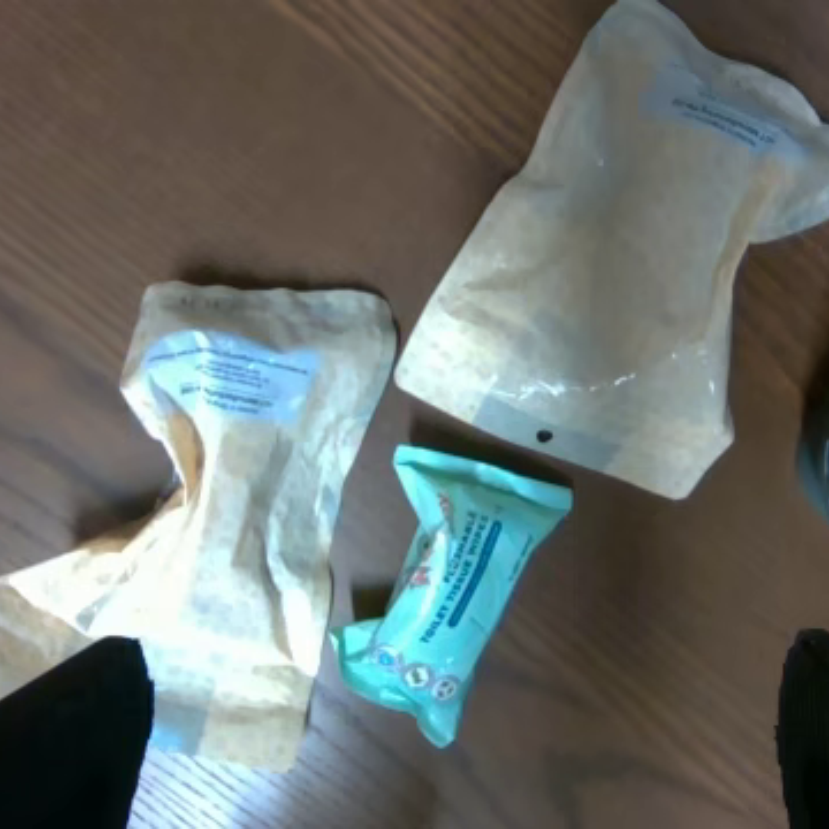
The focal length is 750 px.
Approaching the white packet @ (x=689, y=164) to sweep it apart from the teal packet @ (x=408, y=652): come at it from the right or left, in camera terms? left
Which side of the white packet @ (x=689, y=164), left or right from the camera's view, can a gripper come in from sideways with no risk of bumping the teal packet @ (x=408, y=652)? right
